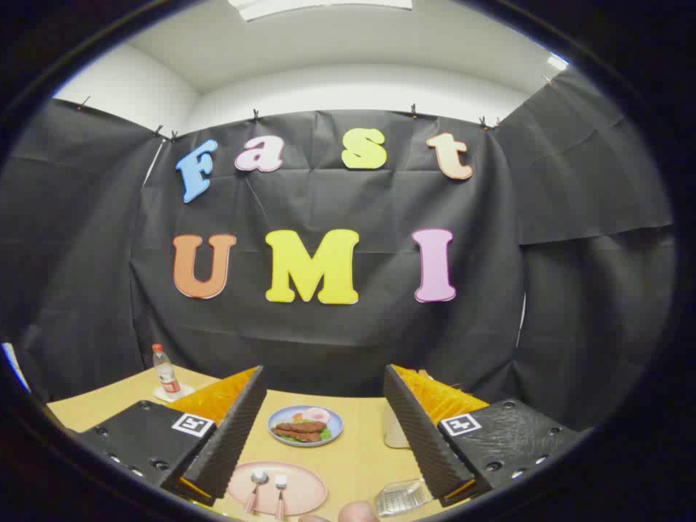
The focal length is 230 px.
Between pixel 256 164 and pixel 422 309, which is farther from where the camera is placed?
pixel 256 164

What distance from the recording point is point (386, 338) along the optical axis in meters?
0.781

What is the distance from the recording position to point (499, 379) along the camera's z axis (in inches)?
28.16

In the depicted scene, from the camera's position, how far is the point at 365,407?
1.941ft

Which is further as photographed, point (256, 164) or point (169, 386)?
point (256, 164)

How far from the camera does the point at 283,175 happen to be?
2.874ft

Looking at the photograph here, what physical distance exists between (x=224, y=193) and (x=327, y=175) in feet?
1.472

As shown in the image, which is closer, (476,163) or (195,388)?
(195,388)

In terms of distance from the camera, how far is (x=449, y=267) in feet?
2.669

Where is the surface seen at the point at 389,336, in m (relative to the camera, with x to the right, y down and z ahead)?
(0.151, 0.304, 0.783)

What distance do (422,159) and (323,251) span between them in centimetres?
63.2

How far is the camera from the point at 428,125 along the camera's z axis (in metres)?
0.941

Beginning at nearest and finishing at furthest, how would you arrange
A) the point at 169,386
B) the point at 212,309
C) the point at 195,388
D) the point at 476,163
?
the point at 169,386 < the point at 195,388 < the point at 212,309 < the point at 476,163

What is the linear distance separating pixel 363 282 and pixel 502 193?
29.90 inches

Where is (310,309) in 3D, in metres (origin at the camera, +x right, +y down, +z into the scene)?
(-0.129, 0.193, 0.796)

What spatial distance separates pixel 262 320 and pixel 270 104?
1403 millimetres

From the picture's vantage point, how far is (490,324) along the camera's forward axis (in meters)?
0.770

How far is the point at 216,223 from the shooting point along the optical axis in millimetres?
838

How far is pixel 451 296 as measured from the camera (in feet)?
2.614

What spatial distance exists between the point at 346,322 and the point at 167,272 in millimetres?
798

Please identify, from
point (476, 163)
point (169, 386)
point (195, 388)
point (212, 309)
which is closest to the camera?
point (169, 386)

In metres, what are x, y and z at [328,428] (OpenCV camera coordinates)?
(-0.041, 0.511, 0.460)

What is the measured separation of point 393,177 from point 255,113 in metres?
0.876
